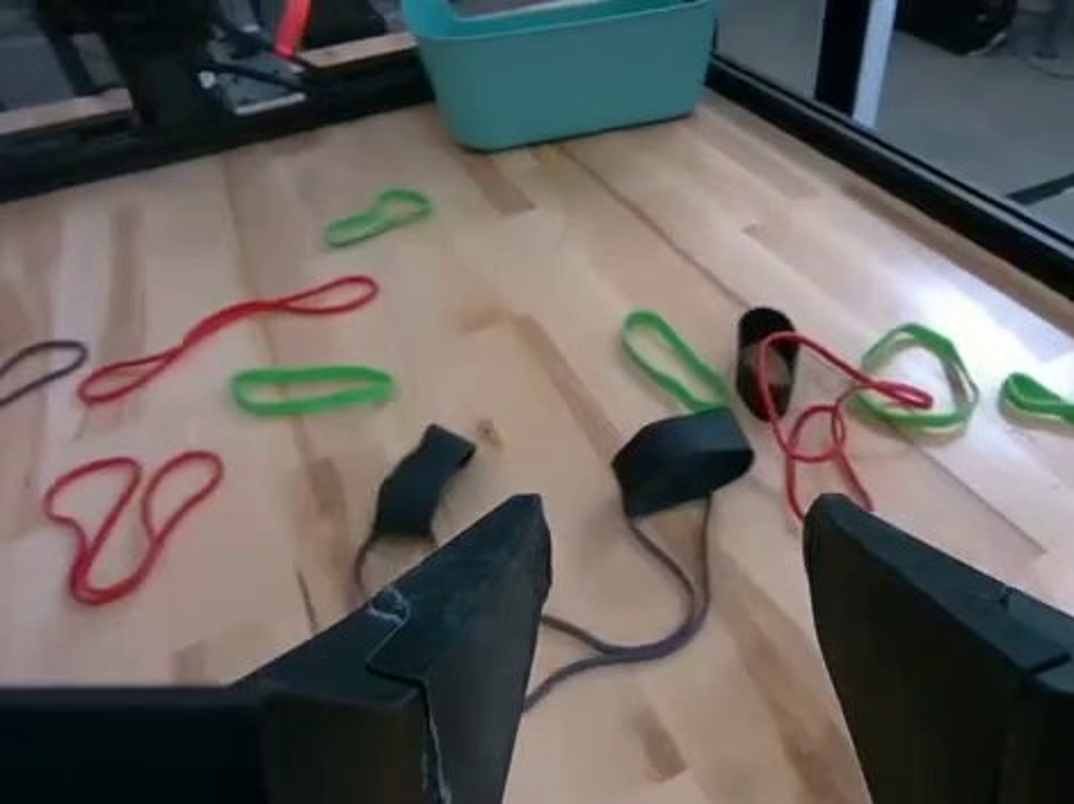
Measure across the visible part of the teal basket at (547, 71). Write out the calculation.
True size: about 18.1 cm
Opposite edges: (428, 75), (704, 75)
Apparent size = 704 - 428 = 276 px
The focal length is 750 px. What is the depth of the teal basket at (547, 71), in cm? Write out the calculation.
Depth = focal length * true size / apparent size = 750 * 18.1 / 276 = 49.2 cm
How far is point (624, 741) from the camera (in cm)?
21.2
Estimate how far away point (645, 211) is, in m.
0.432
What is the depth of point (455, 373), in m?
0.335
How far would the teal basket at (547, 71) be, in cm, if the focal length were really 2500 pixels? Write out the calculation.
Depth = focal length * true size / apparent size = 2500 * 18.1 / 276 = 163.9 cm
